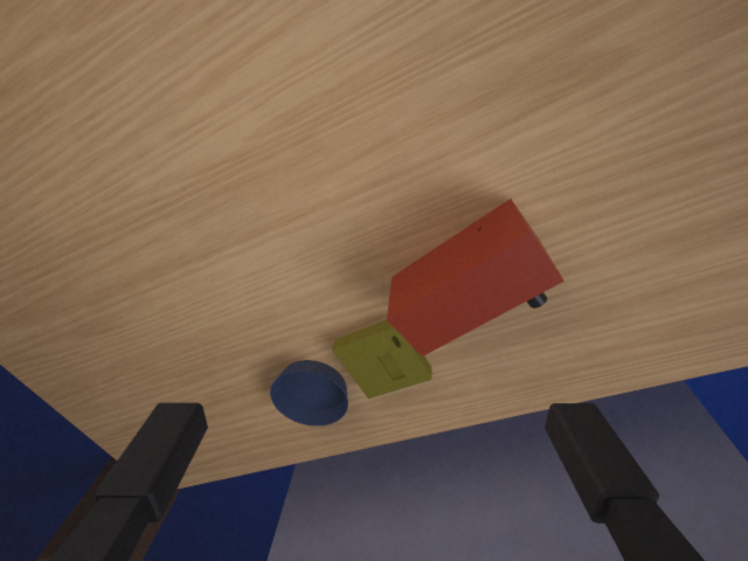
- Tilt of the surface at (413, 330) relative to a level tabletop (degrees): 0
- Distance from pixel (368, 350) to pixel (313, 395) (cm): 13.0
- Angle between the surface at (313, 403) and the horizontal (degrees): 2
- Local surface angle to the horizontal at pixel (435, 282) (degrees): 89
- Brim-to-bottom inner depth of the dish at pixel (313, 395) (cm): 2.1
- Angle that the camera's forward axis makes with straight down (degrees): 32
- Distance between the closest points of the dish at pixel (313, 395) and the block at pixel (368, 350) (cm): 1.9
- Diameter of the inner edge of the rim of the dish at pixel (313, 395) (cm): 9.8
